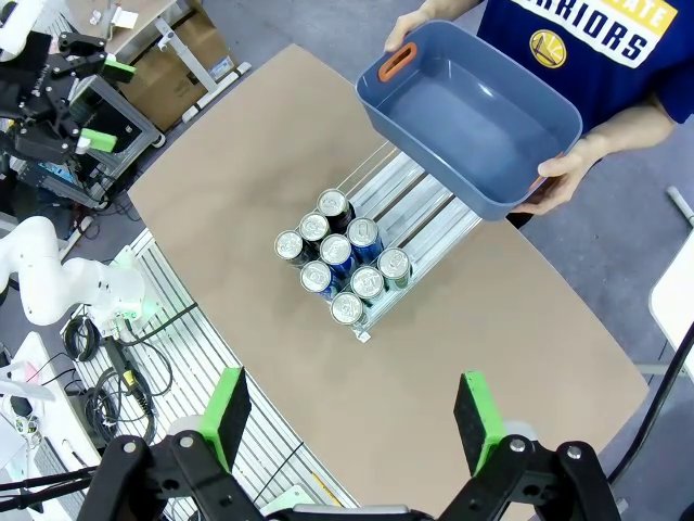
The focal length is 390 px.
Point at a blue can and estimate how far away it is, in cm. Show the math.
Pixel: (336, 249)
Opposite edges: (329, 265), (351, 244)
Size in the image = sqrt((351 - 329)^2 + (265 - 244)^2) = 30 px
Actual size: about 4.9 cm
Depth = focal length * actual size / size in the image = 390 * 4.9 / 30 = 63.7 cm
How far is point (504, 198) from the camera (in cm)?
51.0
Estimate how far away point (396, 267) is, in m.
0.617
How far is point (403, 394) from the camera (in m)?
0.711
